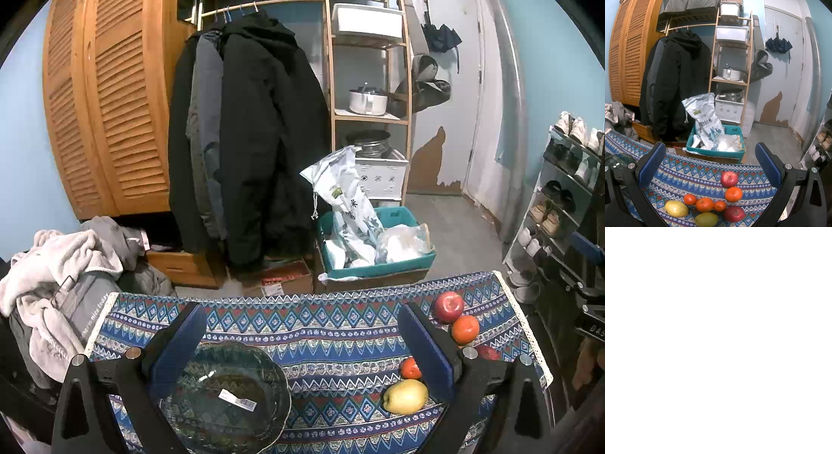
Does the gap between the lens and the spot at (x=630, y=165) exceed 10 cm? no
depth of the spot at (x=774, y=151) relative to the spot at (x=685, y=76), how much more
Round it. about 46 cm
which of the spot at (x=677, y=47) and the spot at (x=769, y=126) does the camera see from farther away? the spot at (x=769, y=126)
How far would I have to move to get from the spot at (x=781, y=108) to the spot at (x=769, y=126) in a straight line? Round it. about 36 cm
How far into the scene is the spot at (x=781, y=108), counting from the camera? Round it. about 155 cm
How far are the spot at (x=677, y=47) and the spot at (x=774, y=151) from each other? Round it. about 140 cm
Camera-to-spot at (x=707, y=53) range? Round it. about 88 cm
